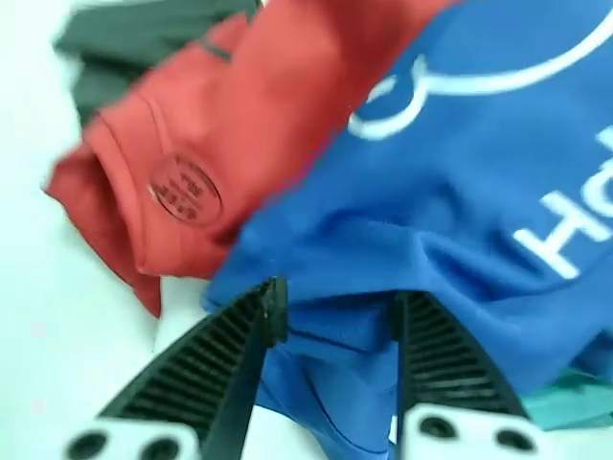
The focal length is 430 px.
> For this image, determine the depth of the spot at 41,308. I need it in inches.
10.2 in.
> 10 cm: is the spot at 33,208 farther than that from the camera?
Yes.
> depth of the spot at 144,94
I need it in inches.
7.6 in.
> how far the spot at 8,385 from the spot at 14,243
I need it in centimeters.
8.5 cm.
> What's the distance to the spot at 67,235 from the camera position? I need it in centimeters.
25.8 cm.
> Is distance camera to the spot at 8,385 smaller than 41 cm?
Yes.
